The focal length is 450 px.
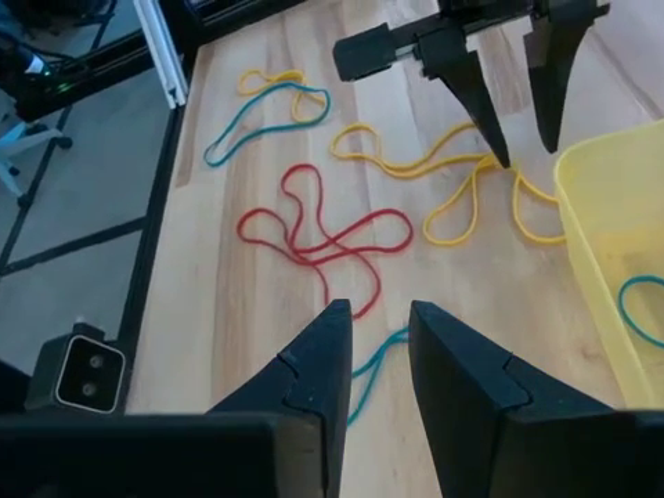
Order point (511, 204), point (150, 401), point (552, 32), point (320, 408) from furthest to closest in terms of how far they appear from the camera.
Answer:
point (150, 401) > point (511, 204) > point (552, 32) > point (320, 408)

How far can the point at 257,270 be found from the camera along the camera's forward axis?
32.5 centimetres

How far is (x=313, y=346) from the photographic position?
0.260 ft

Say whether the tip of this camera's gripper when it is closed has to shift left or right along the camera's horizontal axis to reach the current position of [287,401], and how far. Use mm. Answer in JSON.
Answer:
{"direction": "left", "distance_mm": 20}

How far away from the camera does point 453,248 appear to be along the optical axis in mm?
275

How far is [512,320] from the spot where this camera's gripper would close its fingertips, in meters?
0.155

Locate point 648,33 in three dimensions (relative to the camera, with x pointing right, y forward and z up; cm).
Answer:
(22.1, 30.5, 15.0)

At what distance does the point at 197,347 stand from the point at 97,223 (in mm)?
1860

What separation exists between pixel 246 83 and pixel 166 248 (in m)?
0.198

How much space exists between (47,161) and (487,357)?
284.1 centimetres

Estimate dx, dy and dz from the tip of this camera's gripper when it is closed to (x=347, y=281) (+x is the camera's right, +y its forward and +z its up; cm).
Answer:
(-0.3, 18.2, -0.3)

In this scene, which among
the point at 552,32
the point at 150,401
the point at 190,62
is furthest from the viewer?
the point at 190,62

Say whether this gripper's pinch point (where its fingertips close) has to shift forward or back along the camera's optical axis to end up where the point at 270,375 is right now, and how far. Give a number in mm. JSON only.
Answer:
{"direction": "back", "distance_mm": 40}

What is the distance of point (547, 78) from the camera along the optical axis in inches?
9.46

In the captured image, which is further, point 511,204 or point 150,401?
point 150,401

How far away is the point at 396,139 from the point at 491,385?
0.973 feet

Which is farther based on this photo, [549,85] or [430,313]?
[549,85]

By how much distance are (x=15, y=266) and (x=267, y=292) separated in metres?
2.147

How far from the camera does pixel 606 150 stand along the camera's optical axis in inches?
7.99

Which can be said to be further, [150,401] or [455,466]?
[150,401]

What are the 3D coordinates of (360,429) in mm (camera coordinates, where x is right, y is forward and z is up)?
(15, 239, -96)

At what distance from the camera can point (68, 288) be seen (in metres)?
1.764

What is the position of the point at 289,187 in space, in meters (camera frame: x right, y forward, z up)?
(-0.033, 0.359, 0.049)

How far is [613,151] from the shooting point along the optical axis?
0.668ft

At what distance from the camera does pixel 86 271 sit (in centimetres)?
177.7

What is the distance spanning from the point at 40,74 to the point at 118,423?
2.364 ft

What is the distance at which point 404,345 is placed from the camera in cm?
25.4
